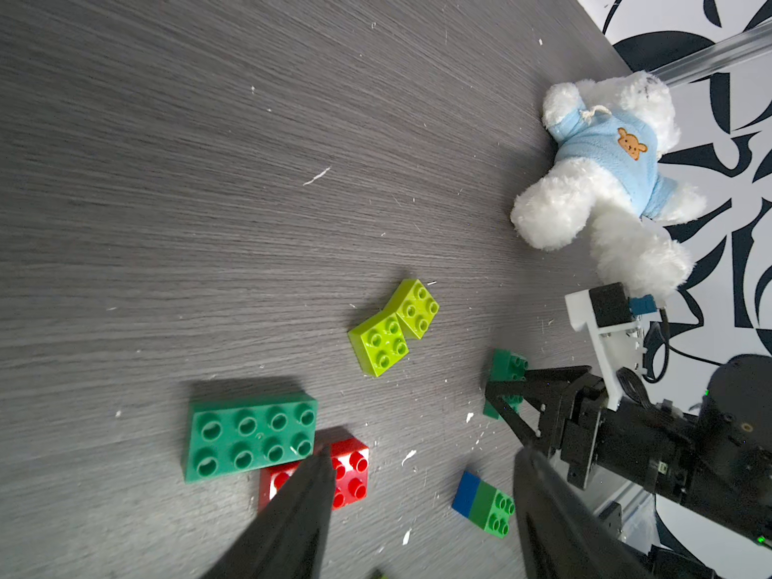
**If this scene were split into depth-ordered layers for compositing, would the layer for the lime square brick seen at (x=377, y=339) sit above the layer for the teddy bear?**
yes

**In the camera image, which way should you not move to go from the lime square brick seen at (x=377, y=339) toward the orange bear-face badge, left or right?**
left

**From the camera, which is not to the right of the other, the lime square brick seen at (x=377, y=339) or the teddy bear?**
the lime square brick

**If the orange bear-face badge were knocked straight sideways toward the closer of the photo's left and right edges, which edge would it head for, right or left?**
right

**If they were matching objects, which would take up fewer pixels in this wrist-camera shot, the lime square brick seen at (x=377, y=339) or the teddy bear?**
the teddy bear

